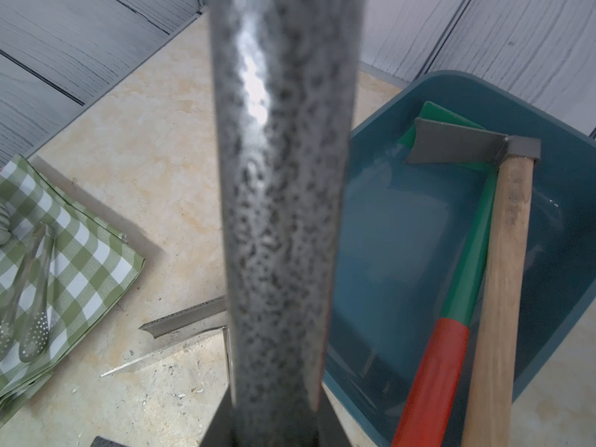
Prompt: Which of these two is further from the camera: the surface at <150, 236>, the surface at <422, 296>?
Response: The surface at <150, 236>.

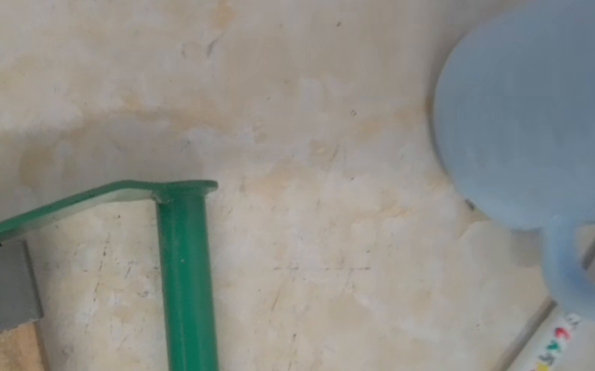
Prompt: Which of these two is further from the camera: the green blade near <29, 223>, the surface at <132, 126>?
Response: The surface at <132, 126>.

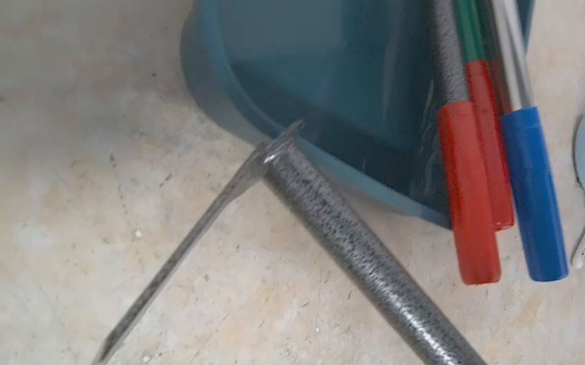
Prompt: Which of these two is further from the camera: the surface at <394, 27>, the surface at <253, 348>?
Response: The surface at <394, 27>.

